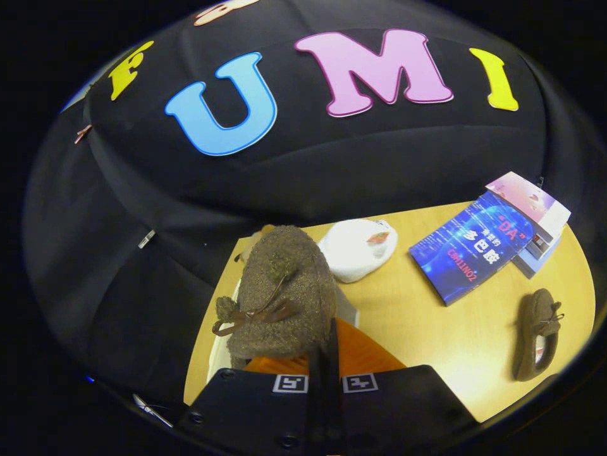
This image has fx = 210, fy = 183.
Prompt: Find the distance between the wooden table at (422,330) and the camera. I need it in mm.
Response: It's roughly 307 millimetres from the lens.

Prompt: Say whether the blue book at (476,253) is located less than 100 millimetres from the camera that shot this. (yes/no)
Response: no

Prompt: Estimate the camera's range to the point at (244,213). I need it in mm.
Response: Approximately 776 millimetres.

